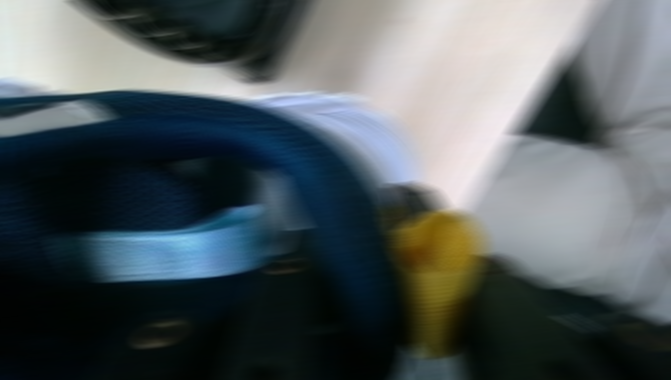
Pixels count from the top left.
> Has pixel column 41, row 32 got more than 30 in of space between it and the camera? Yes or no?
No.
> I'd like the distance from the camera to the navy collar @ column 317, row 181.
3.1 in.
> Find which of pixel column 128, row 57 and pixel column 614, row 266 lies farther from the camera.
Pixel column 614, row 266.
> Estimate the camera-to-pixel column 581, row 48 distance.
17.2 in.
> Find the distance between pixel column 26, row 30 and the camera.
13.7 in.
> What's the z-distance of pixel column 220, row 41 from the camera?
9.2 in.
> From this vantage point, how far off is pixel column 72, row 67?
13.9 in.
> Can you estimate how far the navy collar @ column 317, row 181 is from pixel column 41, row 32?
17.0 in.
